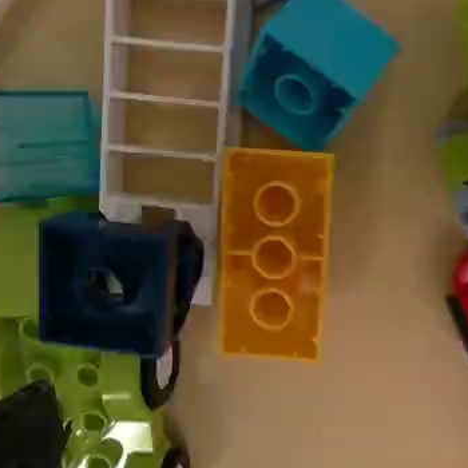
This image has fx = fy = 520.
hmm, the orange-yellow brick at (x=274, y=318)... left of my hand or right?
Left
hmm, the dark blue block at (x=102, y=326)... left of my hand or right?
Left
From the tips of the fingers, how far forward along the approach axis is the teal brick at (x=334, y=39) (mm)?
About 82 mm
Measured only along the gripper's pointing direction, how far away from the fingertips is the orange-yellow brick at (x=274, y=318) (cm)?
About 6.1 cm
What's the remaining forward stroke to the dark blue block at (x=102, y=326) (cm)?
About 4.3 cm
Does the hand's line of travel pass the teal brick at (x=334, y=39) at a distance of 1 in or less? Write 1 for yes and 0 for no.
0
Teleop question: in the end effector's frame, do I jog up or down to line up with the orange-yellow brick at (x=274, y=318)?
Down
